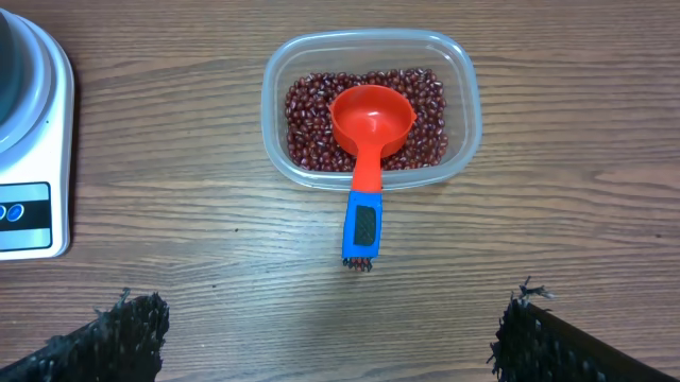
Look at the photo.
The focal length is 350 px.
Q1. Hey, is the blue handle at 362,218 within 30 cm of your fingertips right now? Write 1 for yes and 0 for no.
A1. 1

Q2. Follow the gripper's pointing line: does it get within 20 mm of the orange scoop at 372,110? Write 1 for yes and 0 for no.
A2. 0

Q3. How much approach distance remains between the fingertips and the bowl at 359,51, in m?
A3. Roughly 0.22 m.

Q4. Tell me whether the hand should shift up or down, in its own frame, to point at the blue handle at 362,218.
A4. Down.

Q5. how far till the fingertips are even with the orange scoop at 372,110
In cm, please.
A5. Roughly 22 cm.

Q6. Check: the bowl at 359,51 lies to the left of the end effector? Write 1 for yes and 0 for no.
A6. 0

